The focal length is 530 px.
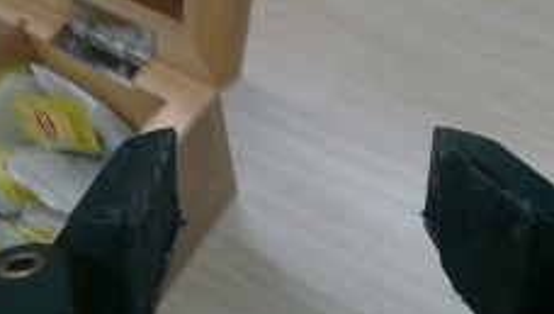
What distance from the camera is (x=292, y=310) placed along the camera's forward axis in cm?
20.8

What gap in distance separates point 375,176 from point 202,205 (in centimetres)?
8.0

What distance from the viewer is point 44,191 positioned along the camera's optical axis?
0.565ft

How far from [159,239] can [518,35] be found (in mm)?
252

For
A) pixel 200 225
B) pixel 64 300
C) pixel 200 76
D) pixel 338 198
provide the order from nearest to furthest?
pixel 64 300 < pixel 200 76 < pixel 200 225 < pixel 338 198

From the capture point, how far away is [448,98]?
25.7 centimetres

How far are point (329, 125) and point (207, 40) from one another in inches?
3.95

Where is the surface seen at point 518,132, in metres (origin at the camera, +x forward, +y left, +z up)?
(0.247, -0.111, 0.011)

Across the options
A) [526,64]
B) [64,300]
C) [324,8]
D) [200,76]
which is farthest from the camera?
[324,8]

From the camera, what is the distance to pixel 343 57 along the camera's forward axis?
0.271m

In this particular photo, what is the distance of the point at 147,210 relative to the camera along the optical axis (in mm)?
78

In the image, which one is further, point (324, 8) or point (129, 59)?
point (324, 8)

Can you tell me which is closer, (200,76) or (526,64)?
(200,76)

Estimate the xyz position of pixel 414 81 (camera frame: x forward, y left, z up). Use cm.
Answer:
(26.3, -6.8, 3.8)

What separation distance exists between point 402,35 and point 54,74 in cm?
17.8

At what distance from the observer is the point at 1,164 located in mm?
184

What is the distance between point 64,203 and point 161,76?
0.052 m

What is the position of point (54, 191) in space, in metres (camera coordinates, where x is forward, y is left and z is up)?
(0.174, 0.074, -0.011)

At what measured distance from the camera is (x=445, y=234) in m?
0.095

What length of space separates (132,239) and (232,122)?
0.184m

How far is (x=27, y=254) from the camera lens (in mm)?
67

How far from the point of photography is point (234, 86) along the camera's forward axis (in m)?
0.263

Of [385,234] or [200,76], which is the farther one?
[385,234]
